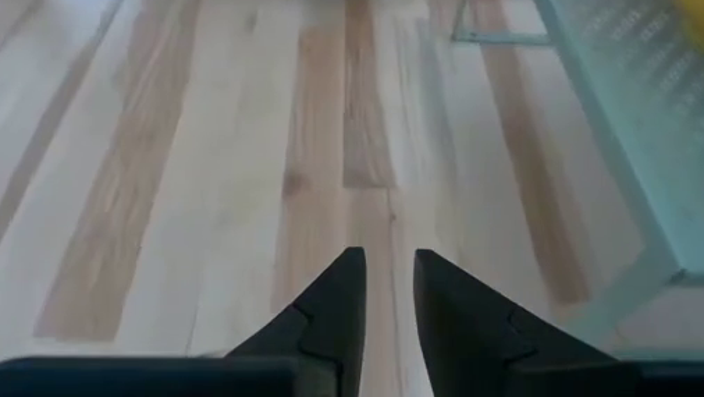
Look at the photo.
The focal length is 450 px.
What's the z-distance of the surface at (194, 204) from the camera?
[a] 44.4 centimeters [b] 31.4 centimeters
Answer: [b] 31.4 centimeters
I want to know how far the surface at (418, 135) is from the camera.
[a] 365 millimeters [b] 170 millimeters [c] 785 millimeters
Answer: [a] 365 millimeters
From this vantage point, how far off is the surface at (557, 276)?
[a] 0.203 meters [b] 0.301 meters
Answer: [b] 0.301 meters
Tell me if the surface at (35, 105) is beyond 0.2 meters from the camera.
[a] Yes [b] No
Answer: [a] Yes
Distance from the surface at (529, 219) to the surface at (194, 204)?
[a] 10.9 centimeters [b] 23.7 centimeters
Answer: [b] 23.7 centimeters
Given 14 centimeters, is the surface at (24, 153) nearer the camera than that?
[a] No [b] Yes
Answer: [a] No
